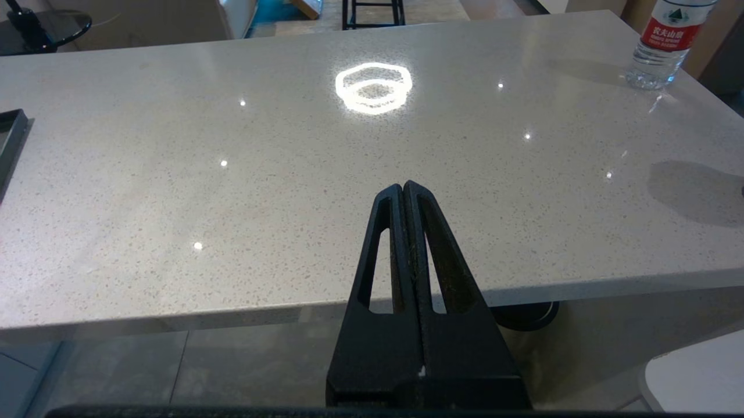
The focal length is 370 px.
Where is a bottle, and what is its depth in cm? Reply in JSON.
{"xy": [670, 35], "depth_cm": 48.6}
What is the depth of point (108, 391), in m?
1.102
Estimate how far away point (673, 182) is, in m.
0.421
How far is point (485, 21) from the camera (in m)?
0.724
